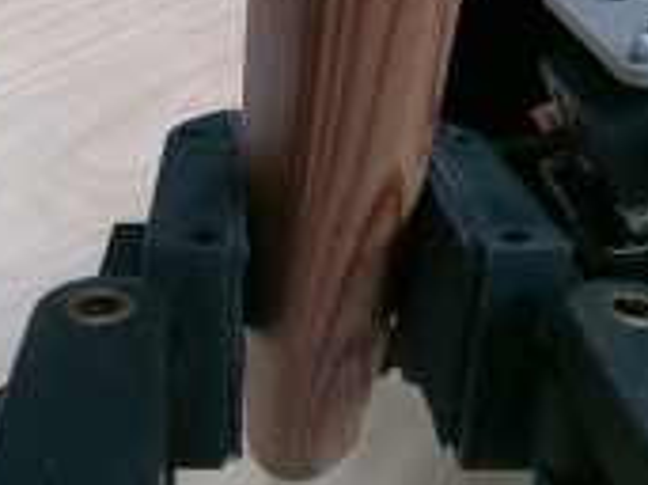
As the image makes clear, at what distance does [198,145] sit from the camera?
105 millimetres

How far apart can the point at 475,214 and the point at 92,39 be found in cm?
31.6

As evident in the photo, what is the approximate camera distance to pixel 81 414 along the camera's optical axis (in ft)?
0.202

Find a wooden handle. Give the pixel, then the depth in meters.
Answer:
(365,17), 0.076 meters

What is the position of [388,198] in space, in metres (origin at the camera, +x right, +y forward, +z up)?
(0.007, 0.090, 0.005)

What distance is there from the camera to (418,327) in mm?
97

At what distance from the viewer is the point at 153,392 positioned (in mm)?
64

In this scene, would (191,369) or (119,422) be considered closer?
(119,422)

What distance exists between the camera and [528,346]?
0.083m

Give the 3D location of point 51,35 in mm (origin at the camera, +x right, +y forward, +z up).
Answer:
(-121, 352, 92)

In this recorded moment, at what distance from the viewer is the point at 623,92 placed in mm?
208

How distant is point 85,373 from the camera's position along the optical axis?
6.6 cm

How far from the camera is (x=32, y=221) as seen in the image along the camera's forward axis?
29.2 cm

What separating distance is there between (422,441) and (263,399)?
235mm

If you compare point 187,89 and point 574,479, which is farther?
point 187,89

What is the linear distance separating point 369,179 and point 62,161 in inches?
9.97

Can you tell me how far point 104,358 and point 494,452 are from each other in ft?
0.147

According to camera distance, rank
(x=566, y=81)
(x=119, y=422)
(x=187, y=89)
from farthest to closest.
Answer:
(x=187, y=89) → (x=566, y=81) → (x=119, y=422)
